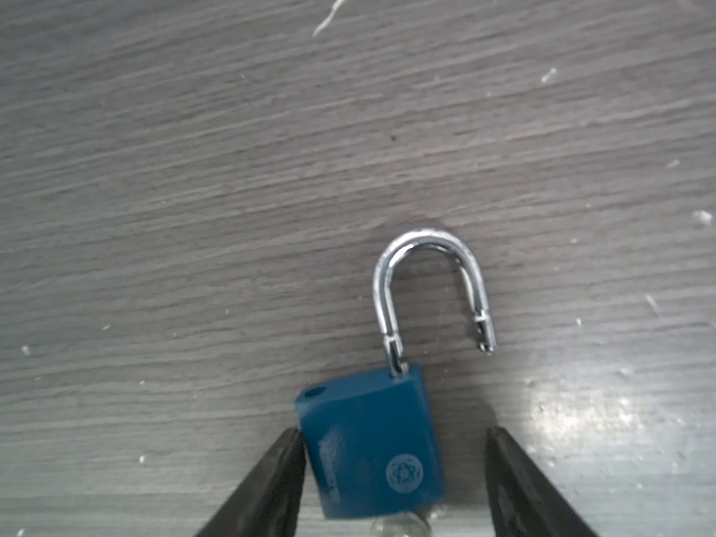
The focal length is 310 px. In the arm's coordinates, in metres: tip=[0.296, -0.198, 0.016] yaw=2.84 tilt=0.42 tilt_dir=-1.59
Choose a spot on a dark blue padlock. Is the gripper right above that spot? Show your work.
Dark blue padlock: at (365, 419)
Going straight down, the gripper lands at: (388, 451)
Error right in the image ≈ -0.005 m
Error up in the image ≈ 0.012 m
Image right, in the arm's axes = (cos(yaw), sin(yaw)) = (cos(2.84), sin(2.84)) = (-0.955, 0.297)
Image up, in the arm's axes = (-sin(yaw), cos(yaw)) = (-0.297, -0.955)
Move = error right × image right + error up × image up = -0.005 × (-0.955, 0.297) + 0.012 × (-0.297, -0.955) = (0.001, -0.013) m
Goal = tip + move = (0.296, -0.198) + (0.001, -0.013) = (0.297, -0.211) m
Distance to move = √(0.001² + (-0.013)²) = 0.013 m
Lined up (within 0.02 m)? 0.013 < 0.02, so yes
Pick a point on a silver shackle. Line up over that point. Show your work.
Silver shackle: at (434, 239)
Going straight down, the gripper lands at: (388, 451)
Error right in the image ≈ 0.013 m
Error up in the image ≈ 0.059 m
Image right, in the arm's axes = (cos(yaw), sin(yaw)) = (cos(2.84), sin(2.84)) = (-0.955, 0.297)
Image up, in the arm's axes = (-sin(yaw), cos(yaw)) = (-0.297, -0.955)
Move = error right × image right + error up × image up = 0.013 × (-0.955, 0.297) + 0.059 × (-0.297, -0.955) = (-0.030, -0.052) m
Goal = tip + move = (0.296, -0.198) + (-0.030, -0.052) = (0.266, -0.250) m
Distance to move = √((-0.030)² + (-0.052)²) = 0.060 m
Lined up already (within 0.02 m)? 0.060 ≥ 0.02, so no
